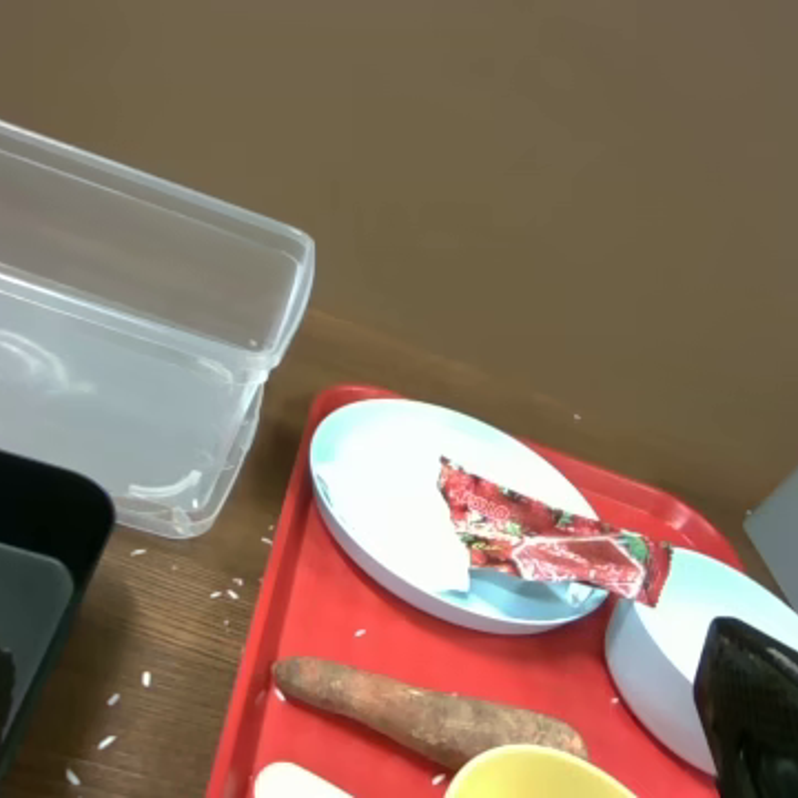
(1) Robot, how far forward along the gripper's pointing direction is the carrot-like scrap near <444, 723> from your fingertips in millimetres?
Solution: About 121 mm.
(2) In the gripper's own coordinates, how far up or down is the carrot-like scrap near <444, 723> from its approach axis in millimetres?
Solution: Down by 158 mm.
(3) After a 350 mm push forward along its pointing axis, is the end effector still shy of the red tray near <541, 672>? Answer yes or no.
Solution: No.
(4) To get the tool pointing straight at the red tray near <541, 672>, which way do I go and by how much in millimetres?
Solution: Right by 91 mm, down by 199 mm.
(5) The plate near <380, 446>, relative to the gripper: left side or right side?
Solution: Right.
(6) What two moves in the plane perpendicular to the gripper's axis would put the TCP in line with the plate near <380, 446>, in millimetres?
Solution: Right by 16 mm, down by 153 mm.
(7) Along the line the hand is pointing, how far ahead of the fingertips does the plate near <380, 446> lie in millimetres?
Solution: About 325 mm.
